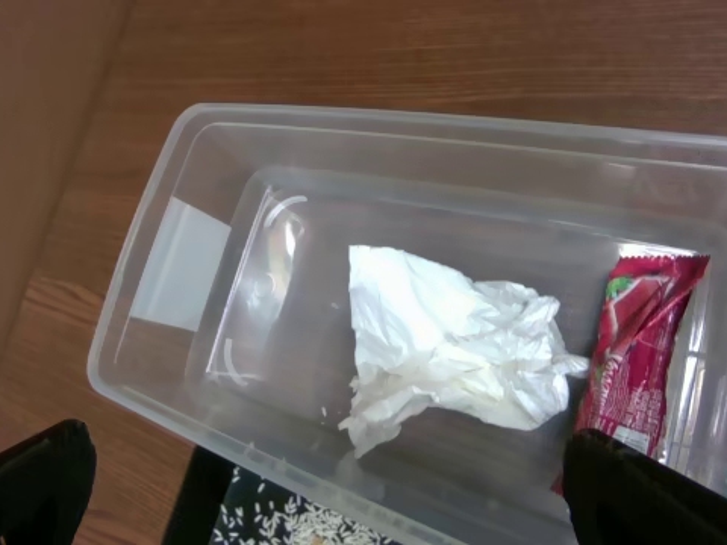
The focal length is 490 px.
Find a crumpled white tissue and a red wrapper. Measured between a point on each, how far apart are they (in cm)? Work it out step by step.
Crumpled white tissue: at (453, 348), depth ≈ 27.2 cm
Red wrapper: at (632, 356), depth ≈ 24.9 cm
Difference in the image plane ≈ 8.6 cm
Depth difference = 27.2 − 24.9 = 2.3 cm
Straight-line distance = √(difference in the image plane² + depth difference²) = √(8.6² + 2.3²) = 8.9 cm
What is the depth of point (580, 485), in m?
0.09
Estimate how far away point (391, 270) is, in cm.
28.8
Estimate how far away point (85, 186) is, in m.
0.50
